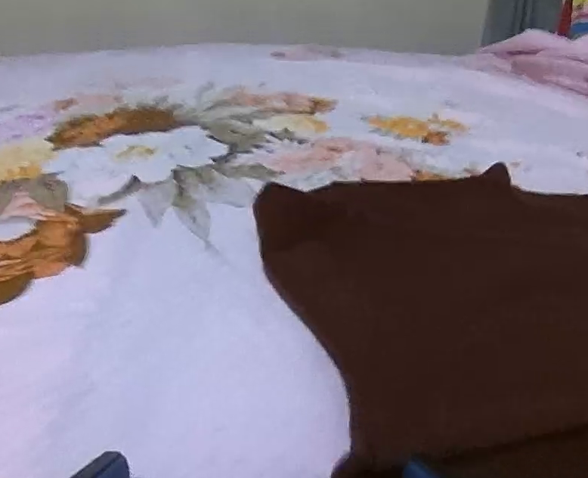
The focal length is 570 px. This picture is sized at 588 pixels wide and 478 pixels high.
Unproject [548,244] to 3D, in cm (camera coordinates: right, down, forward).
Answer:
(13.8, -0.1, 28.3)

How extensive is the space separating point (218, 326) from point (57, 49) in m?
1.623

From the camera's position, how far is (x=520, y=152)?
470mm

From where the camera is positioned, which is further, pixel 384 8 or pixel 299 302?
pixel 384 8

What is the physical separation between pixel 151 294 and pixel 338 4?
1.588 m

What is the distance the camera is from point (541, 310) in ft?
0.732

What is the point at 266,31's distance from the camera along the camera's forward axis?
64.09 inches

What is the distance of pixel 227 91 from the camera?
0.603 metres

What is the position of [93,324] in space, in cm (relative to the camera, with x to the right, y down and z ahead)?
(-8.2, 3.3, 21.6)

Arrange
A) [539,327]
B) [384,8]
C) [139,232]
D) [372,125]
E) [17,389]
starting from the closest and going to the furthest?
[17,389], [539,327], [139,232], [372,125], [384,8]

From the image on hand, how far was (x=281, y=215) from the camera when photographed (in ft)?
0.888

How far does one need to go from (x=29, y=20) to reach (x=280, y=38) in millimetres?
772

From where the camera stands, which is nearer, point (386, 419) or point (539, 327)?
point (386, 419)

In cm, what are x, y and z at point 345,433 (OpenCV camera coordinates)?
(1.7, 6.1, 16.9)

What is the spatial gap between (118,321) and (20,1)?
1.650 m

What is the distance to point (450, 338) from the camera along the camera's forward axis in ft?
0.667

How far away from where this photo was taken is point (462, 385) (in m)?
0.180

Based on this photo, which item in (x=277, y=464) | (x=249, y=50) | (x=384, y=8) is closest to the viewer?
(x=277, y=464)

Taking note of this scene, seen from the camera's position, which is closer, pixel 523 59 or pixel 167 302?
pixel 167 302

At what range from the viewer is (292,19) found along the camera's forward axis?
1624mm

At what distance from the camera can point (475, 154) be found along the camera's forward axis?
0.445 meters

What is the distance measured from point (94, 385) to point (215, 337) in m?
0.051

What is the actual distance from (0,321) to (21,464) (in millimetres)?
86
